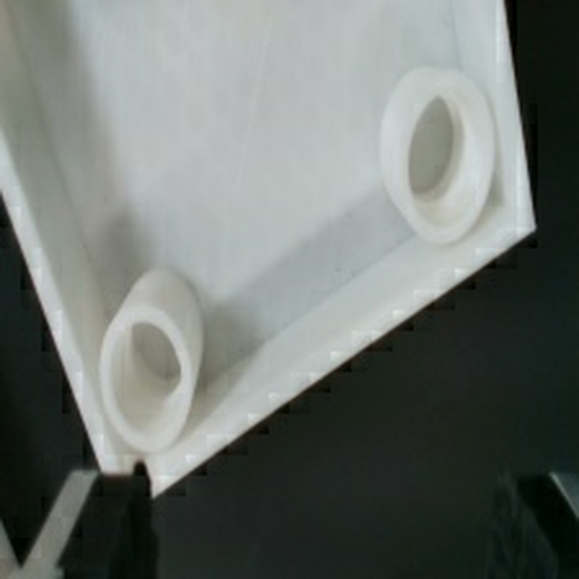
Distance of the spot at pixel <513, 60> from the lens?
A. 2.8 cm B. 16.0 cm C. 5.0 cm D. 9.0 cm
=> B. 16.0 cm
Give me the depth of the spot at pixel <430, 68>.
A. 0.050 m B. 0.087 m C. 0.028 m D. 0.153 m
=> D. 0.153 m
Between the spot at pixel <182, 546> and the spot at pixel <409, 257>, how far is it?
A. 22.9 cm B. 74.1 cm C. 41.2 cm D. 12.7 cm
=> D. 12.7 cm
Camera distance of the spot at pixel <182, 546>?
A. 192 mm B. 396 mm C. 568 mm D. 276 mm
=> A. 192 mm
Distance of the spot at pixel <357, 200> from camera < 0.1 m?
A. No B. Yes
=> A. No
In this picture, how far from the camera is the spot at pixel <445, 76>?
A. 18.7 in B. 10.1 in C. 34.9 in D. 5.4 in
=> D. 5.4 in
